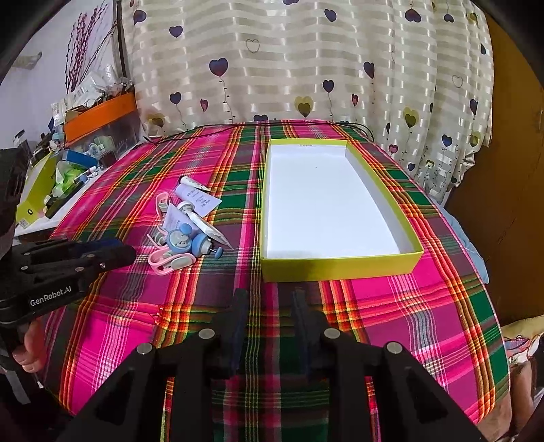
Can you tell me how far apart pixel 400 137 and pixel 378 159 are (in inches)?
16.58

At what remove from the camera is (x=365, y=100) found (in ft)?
1.85

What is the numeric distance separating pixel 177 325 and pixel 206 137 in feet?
1.69

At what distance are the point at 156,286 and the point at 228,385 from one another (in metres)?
0.12

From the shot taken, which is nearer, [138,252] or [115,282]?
[115,282]

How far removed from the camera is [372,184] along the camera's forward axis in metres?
0.27

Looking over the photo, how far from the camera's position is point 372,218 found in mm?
238

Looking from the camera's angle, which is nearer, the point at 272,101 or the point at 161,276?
the point at 161,276

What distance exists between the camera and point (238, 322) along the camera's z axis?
0.09 metres

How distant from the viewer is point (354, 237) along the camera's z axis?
0.713 ft

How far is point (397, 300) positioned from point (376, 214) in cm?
12.2

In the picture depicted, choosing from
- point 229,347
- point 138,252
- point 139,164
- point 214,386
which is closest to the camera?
point 229,347

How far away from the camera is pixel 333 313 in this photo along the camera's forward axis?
0.16 metres

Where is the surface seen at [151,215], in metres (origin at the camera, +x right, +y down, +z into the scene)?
(-0.176, -0.036, 0.272)

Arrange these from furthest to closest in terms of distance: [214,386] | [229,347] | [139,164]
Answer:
1. [139,164]
2. [214,386]
3. [229,347]

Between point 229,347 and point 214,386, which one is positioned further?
point 214,386

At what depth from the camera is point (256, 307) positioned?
0.17m

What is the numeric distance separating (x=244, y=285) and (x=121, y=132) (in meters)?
0.76

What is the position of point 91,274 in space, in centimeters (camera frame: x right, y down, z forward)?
(-13.6, 2.7, 11.4)

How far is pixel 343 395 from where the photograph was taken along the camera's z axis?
4.6cm

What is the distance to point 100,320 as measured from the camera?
155mm

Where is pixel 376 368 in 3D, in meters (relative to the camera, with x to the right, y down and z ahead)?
(0.041, 0.049, 0.061)

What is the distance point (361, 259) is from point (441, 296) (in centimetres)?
10.5
